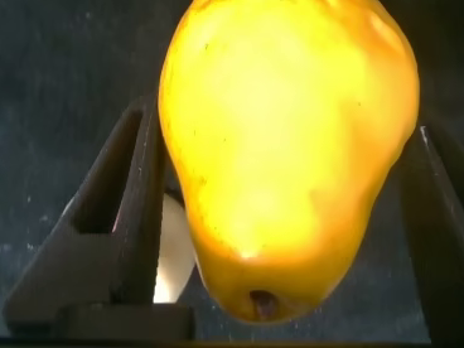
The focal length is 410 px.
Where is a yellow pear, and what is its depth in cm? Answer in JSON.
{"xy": [288, 102], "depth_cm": 8.8}
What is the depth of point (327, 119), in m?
0.089
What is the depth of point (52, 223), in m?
0.174
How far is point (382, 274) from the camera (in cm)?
18.7
